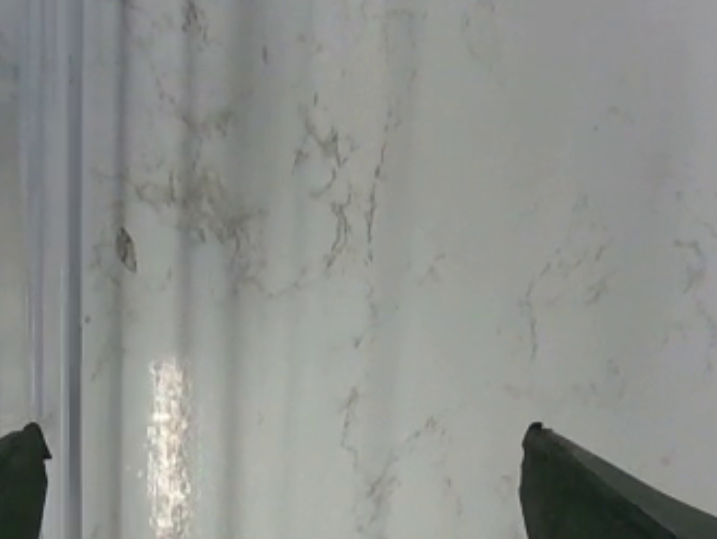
The rack at (61, 245) appears at a camera distance of 25.7 centimeters.
Comparing how far point (393, 79) and point (564, 531) are from the camera, the farther is point (393, 79).
Point (66, 256) and point (564, 531) are 18.4 centimeters apart.
In this image, the depth of point (66, 256) is roughly 25.8 centimeters.
The camera's distance to point (113, 306) comes out to 26.4 centimeters.
The distance from the camera to point (289, 79) is 27.2 centimeters.
The estimated depth of point (343, 117) from the camera is 27.9 centimeters.
Relative to the camera, point (68, 159) sits at a depth of 25.5 centimeters.
